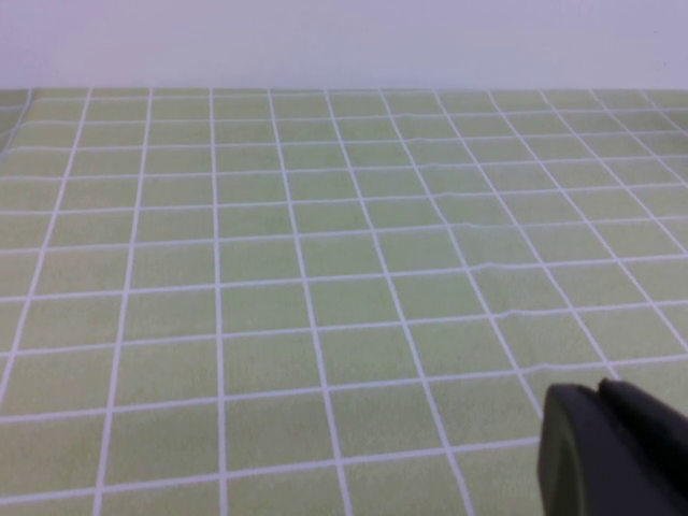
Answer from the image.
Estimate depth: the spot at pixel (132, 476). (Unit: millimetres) 275 mm from the camera.
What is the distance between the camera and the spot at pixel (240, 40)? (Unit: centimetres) About 55.8 cm.
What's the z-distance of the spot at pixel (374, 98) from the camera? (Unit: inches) 23.3 in, roughly.
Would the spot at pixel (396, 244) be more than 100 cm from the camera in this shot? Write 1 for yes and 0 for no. 0
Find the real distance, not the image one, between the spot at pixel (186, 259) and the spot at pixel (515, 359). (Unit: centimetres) My estimate is 19.8 cm.
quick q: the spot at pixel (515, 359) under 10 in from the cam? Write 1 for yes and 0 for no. 0
